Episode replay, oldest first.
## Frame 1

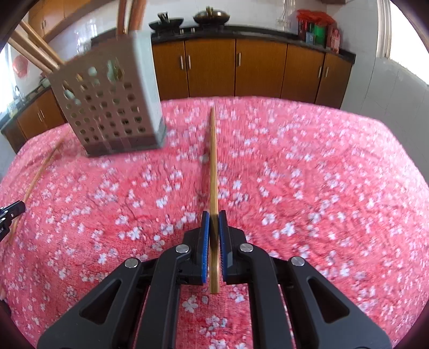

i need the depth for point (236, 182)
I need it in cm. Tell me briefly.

15.7 cm from the camera.

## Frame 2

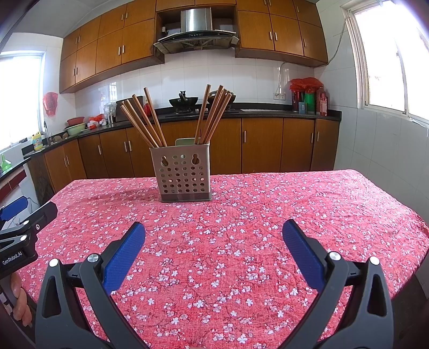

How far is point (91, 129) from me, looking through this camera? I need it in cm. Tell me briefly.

I'd estimate 159.8 cm.

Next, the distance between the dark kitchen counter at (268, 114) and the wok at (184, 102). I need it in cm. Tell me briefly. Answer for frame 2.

My estimate is 80.6 cm.

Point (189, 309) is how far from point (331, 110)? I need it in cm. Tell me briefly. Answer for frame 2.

210.6 cm

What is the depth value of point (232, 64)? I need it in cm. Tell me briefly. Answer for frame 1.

I'd estimate 103.7 cm.

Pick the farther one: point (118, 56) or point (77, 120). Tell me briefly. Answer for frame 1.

It would be point (77, 120).

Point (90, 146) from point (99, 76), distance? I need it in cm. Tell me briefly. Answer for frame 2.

91.7 cm

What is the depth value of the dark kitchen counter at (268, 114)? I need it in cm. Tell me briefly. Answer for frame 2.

Depth: 137.9 cm.

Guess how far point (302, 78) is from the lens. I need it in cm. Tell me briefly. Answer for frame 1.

Roughly 107.8 cm from the viewpoint.

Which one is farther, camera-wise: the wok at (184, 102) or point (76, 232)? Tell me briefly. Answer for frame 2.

The wok at (184, 102), by depth.

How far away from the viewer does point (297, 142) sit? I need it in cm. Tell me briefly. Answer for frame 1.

20.0 cm or so.

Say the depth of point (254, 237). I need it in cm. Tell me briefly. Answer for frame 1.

Roughly 12.0 cm.

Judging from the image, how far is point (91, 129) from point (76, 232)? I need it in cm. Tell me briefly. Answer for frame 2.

They're about 193.9 cm apart.

